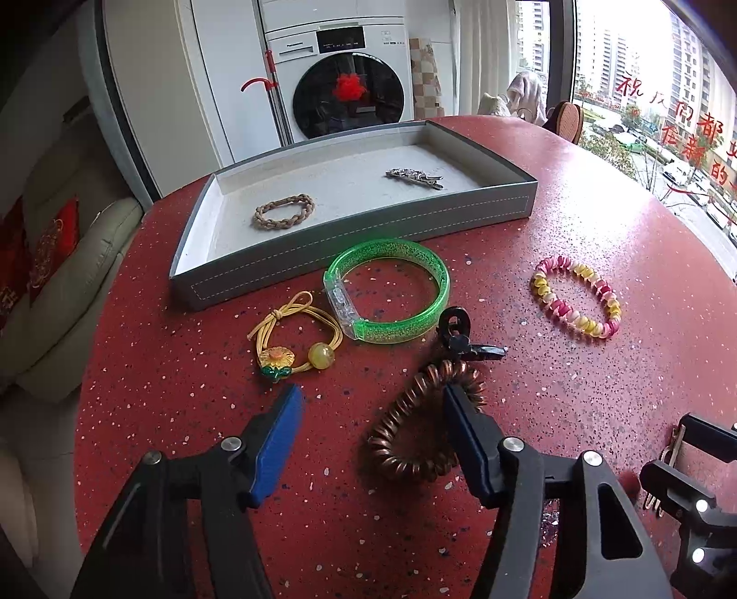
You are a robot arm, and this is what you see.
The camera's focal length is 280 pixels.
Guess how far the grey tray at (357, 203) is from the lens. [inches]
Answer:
Approximately 9.4 inches.
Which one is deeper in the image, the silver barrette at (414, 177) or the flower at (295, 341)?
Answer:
That's the silver barrette.
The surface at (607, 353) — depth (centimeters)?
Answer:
12.9 centimeters or so.
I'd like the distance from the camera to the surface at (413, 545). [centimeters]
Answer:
Somewhere near 9.0 centimeters.
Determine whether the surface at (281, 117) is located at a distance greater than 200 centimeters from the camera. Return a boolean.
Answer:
false
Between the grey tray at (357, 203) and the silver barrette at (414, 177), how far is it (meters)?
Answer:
About 0.065 meters.
